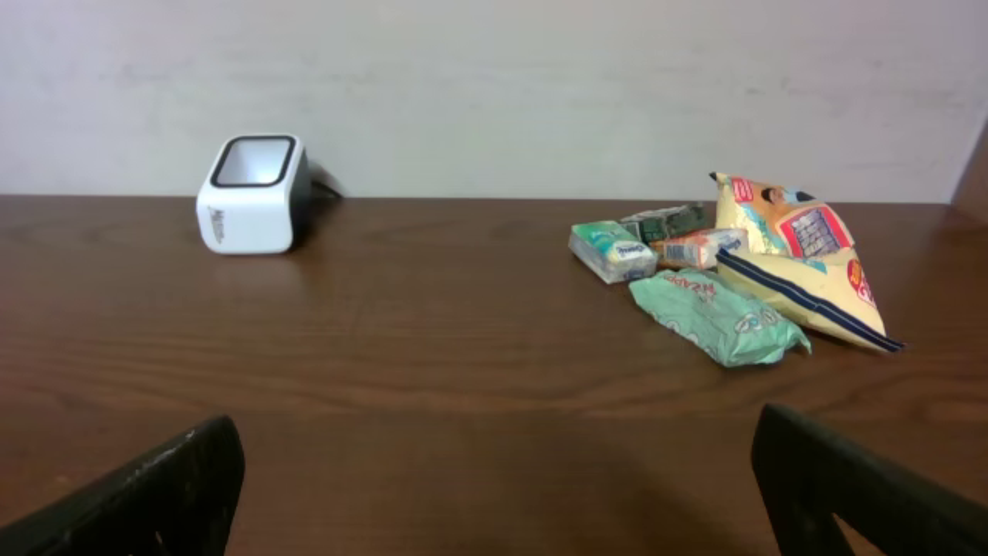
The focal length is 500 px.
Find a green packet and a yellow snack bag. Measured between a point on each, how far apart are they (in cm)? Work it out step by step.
Green packet: pixel (715, 315), depth ≈ 35.5 cm
Yellow snack bag: pixel (814, 288), depth ≈ 35.3 cm
Gap across the image ≈ 7.2 cm
Depth gap = 35.5 - 35.3 = 0.2 cm
Distance = sqrt(gap across the image^2 + depth gap^2) = sqrt(7.2^2 + 0.2^2) = 7.2 cm
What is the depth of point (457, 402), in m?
0.331
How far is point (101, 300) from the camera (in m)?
0.437
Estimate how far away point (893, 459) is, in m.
0.289
